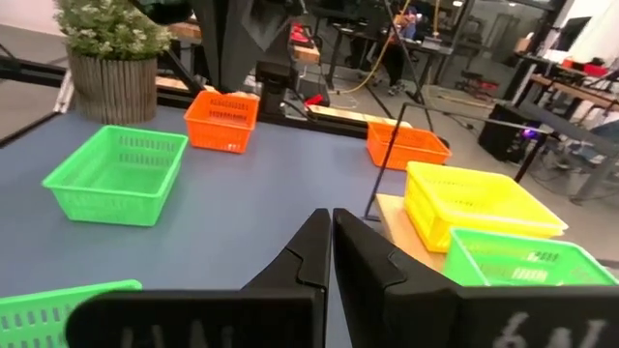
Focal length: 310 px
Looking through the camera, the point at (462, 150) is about 328.4 cm away.
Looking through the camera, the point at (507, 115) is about 344.7 cm away.
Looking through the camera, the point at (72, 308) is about 22.5 cm away.
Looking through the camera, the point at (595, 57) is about 350.7 cm away.
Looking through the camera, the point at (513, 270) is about 33.3 cm away.
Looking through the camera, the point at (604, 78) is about 314.0 cm away.
